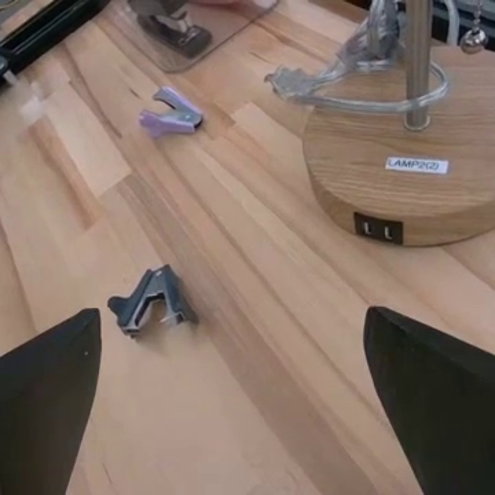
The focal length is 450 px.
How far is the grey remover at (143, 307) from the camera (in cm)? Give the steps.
Physical span ≈ 4.6 cm
Endpoints: (117, 319), (181, 290)
Apparent span = sqrt((181 - 117)^2 + (319 - 290)^2) = 70 px
Depth = focal length * physical span / apparent span = 450 * 4.6 / 70 = 29.6 cm
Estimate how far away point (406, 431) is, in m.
0.09
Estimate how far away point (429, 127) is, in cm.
26.8
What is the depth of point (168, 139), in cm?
40.8
